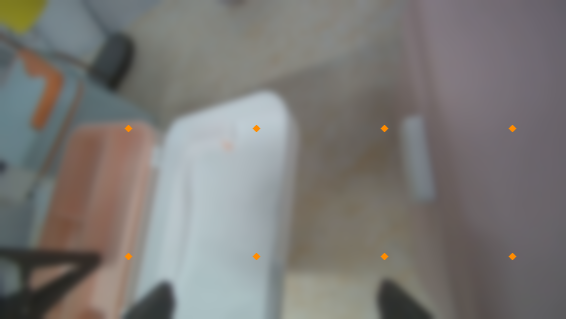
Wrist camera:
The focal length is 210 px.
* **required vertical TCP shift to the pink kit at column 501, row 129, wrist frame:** up 62 mm
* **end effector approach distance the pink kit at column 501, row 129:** 17 mm
